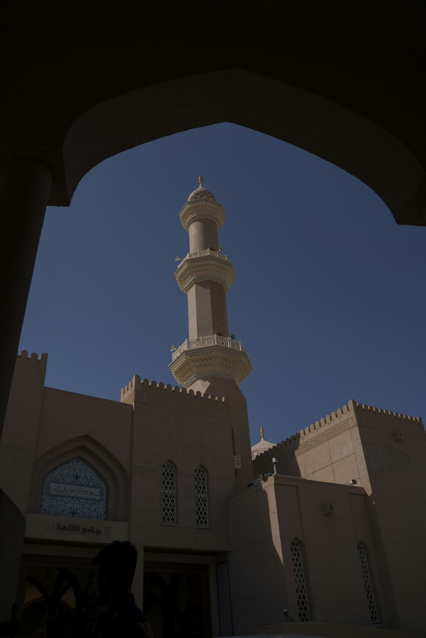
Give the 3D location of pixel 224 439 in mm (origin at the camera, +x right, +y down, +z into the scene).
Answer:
(314, 3243, 14000)

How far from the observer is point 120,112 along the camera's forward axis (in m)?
2.88

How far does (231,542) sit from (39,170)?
38.5 feet

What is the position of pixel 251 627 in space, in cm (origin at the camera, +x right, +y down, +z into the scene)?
(81, 649, 1100)

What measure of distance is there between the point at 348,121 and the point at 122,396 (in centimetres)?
1154

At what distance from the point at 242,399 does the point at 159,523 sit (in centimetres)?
565

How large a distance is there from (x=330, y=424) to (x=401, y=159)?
12516mm

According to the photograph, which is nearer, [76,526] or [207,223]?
[76,526]

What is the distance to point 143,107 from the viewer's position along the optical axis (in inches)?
116

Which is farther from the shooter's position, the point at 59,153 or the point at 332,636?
the point at 332,636

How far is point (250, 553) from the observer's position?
11812 millimetres

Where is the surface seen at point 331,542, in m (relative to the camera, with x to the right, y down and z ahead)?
(2.69, 5.11, 11.91)

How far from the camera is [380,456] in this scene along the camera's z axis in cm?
1362

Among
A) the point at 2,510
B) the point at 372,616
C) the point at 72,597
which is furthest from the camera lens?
the point at 72,597

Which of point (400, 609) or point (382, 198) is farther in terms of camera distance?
point (400, 609)

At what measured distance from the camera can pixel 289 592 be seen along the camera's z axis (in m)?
10.6

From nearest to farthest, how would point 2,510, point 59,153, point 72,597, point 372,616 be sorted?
point 2,510 → point 59,153 → point 372,616 → point 72,597

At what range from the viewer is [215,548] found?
1227 centimetres

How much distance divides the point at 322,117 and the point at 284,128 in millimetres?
304

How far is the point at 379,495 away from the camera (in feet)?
42.6

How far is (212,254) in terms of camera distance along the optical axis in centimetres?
1883

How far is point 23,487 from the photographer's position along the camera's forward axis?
10359 millimetres

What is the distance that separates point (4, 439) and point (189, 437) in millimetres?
4665
